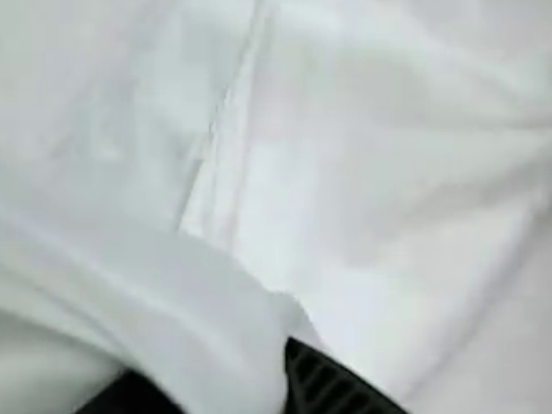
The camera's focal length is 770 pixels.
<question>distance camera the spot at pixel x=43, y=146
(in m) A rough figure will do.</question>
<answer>0.21 m</answer>
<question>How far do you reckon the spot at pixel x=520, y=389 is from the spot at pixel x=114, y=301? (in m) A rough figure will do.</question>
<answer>0.13 m</answer>
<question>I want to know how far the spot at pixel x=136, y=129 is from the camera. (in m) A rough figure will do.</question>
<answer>0.22 m</answer>
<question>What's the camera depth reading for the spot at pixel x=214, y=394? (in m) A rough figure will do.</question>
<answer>0.13 m</answer>
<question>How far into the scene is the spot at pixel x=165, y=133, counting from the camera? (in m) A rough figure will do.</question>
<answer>0.21 m</answer>
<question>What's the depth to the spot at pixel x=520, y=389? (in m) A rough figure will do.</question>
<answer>0.22 m</answer>
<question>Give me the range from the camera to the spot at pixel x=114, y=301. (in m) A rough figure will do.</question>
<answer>0.14 m</answer>
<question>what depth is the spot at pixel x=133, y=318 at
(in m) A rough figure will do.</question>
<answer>0.14 m</answer>
